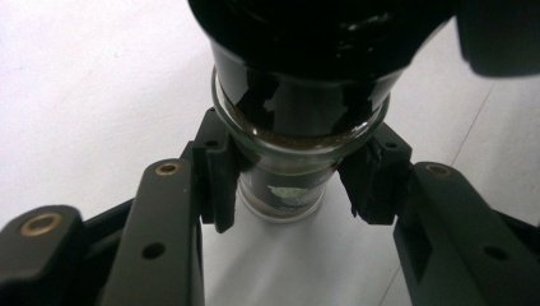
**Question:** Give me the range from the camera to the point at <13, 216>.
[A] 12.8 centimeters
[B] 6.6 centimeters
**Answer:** [A] 12.8 centimeters

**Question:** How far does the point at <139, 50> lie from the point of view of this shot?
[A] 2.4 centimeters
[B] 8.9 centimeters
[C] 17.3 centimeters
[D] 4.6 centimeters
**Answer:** [C] 17.3 centimeters

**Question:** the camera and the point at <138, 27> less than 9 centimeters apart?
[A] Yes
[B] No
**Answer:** [B] No

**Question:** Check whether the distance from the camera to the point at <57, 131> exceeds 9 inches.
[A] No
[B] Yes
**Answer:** [A] No

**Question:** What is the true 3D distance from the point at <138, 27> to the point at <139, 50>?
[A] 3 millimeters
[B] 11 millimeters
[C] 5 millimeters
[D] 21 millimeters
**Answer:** [D] 21 millimeters

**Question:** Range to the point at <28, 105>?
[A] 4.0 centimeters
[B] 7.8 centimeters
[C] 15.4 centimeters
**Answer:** [C] 15.4 centimeters

